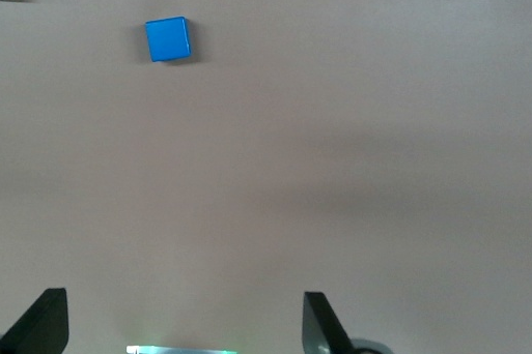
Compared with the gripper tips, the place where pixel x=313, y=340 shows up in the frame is lower.
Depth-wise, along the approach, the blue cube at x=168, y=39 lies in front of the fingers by 356 millimetres.
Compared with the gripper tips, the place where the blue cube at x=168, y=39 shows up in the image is higher.
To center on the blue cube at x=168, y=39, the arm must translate left.
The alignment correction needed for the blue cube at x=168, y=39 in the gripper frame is 45 millimetres left and 163 millimetres up.
